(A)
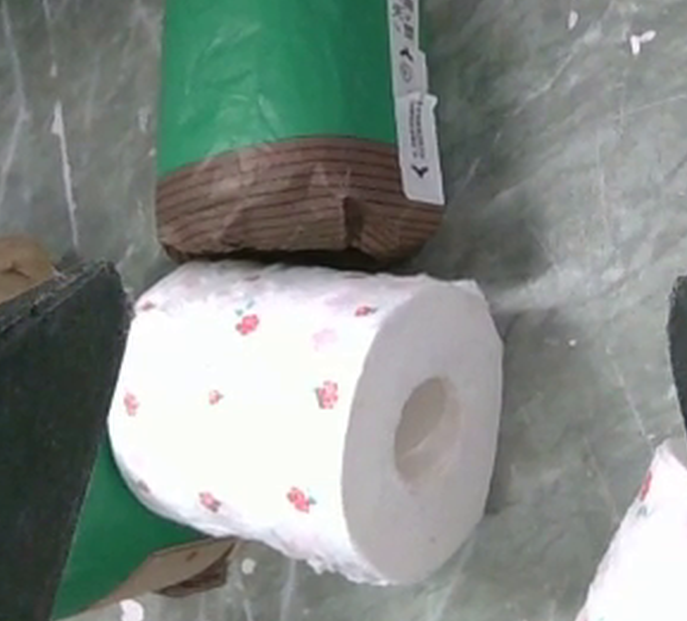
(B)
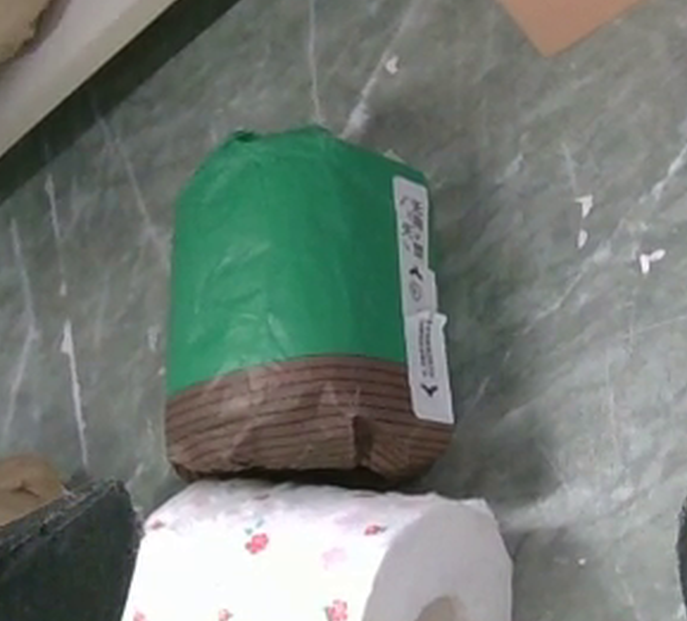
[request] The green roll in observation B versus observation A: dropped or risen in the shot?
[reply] dropped
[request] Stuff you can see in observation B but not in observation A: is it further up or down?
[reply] up
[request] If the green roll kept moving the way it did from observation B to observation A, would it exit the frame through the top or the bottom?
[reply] the top
